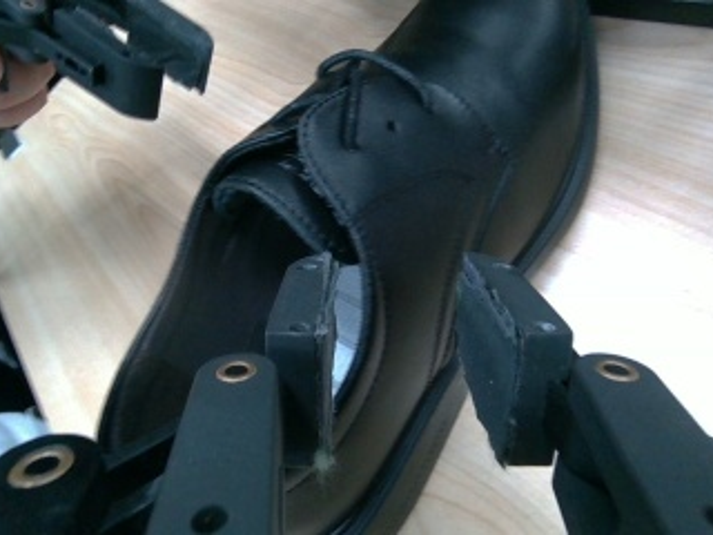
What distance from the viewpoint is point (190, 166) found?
0.33m

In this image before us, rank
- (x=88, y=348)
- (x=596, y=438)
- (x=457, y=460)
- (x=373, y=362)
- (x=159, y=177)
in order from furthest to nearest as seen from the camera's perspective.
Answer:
1. (x=159, y=177)
2. (x=88, y=348)
3. (x=457, y=460)
4. (x=373, y=362)
5. (x=596, y=438)

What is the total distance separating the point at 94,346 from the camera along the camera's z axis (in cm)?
29.2

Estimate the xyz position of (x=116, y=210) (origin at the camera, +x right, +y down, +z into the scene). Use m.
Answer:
(-0.170, -0.040, 0.343)

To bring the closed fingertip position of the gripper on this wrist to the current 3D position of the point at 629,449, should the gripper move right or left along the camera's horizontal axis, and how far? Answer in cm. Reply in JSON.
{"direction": "right", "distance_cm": 2.1}

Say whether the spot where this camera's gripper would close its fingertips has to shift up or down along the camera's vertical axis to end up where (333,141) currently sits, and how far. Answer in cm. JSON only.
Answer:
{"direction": "up", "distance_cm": 4.2}

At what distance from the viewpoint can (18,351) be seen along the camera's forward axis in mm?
327

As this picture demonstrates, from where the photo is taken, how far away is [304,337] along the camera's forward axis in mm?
73

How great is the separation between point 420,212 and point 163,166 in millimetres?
257

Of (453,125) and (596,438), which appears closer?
(596,438)

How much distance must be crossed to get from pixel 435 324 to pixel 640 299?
0.08 metres

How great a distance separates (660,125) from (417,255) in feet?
0.43

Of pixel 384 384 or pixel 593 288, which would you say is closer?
pixel 384 384

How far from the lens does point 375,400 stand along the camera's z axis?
140 millimetres

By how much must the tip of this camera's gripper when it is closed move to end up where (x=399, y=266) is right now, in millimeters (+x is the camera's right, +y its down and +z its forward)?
(3, -7, 24)

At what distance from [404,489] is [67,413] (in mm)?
215

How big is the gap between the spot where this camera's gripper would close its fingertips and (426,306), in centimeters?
3.7

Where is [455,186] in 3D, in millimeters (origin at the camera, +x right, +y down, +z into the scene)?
(31, -26, 152)

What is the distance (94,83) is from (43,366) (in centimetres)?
21.3

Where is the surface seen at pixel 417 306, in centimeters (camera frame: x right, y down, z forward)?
(1.8, 1.2, 14.4)

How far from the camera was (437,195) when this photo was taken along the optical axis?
0.486 ft

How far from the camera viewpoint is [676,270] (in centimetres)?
17.2

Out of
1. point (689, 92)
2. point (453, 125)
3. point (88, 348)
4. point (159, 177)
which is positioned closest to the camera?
point (453, 125)

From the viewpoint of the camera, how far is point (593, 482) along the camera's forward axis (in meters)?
0.06

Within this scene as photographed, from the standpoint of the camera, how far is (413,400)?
0.515 feet

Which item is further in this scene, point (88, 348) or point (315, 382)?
point (88, 348)
